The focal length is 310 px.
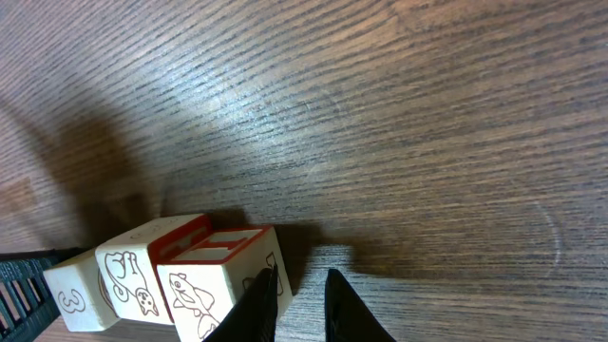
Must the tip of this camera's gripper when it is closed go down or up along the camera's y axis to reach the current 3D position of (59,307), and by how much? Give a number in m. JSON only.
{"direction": "down", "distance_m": 0.025}

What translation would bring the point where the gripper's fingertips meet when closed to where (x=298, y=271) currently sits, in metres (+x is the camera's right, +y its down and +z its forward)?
(-0.001, 0.002, 0.017)

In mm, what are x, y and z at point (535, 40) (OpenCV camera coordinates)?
(54, -30, 70)

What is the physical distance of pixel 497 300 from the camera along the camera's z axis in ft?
0.281

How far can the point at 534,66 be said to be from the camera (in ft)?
0.232

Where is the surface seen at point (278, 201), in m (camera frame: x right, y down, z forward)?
(-0.008, 0.011, 0.109)

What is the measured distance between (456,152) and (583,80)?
0.030 metres

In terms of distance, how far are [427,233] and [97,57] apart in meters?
0.148

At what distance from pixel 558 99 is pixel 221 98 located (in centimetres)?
9.6

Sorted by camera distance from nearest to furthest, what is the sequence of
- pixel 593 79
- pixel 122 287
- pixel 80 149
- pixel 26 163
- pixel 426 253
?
1. pixel 593 79
2. pixel 426 253
3. pixel 122 287
4. pixel 80 149
5. pixel 26 163

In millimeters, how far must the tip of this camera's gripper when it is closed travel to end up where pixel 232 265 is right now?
22

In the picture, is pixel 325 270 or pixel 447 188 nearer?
pixel 447 188

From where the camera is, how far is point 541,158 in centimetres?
7.4

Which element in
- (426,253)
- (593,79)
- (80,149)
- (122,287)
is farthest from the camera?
(80,149)

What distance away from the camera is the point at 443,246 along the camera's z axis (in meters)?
0.088

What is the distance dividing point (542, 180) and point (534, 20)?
3.8cm

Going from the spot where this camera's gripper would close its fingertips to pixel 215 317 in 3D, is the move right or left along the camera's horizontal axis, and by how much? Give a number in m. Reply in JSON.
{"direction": "left", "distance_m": 0.026}

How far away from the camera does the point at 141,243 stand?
0.346ft

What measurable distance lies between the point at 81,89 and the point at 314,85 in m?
0.117

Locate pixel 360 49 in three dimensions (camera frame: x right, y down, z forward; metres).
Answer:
(0.017, -0.034, 0.086)

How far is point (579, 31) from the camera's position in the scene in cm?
6.6

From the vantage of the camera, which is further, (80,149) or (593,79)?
(80,149)

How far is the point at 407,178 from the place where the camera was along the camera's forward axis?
0.290 ft

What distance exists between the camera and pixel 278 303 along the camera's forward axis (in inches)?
4.19

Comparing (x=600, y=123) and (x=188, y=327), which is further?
(x=188, y=327)

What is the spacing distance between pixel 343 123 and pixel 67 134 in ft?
0.470

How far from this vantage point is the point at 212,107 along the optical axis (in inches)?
4.41
